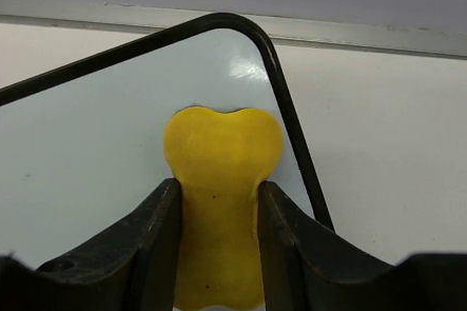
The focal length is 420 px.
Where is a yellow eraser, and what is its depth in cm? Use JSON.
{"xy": [220, 154], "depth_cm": 13.6}
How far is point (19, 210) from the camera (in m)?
0.14
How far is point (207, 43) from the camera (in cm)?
14.2
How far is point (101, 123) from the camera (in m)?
0.14
